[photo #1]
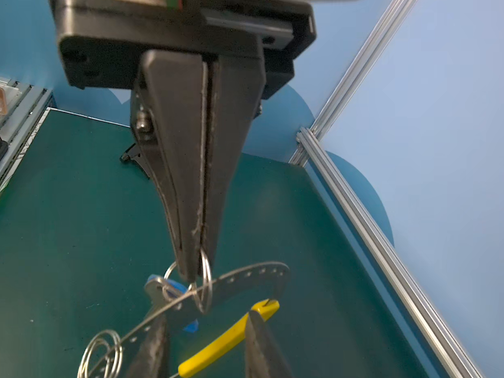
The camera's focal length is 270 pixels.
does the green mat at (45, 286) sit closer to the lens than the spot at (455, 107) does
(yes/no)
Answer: yes
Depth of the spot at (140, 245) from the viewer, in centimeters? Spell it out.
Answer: forty-three centimetres
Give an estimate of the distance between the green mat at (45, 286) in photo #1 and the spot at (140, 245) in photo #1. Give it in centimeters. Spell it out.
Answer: fourteen centimetres
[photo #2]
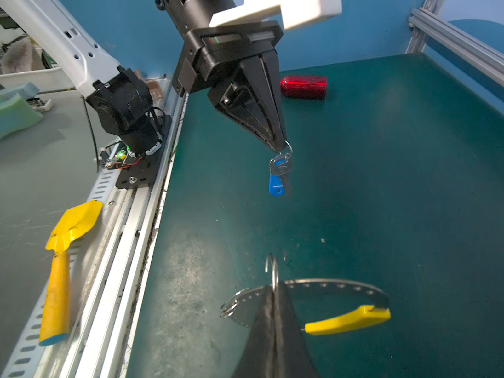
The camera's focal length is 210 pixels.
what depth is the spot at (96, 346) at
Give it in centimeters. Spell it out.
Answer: twenty-nine centimetres
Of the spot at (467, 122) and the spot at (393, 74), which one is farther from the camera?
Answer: the spot at (393, 74)
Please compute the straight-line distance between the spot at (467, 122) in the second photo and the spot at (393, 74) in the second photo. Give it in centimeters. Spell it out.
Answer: twenty-three centimetres
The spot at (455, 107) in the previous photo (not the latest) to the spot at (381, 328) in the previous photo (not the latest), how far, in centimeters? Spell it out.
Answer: forty-one centimetres
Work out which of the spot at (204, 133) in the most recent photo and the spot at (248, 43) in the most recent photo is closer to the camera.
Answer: the spot at (248, 43) in the most recent photo
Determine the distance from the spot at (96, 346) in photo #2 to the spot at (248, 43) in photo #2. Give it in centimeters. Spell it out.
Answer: thirty-seven centimetres
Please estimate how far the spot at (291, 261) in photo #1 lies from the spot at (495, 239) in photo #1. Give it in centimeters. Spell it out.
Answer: thirty-two centimetres
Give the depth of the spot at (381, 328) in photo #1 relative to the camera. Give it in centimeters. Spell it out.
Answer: fifty-seven centimetres
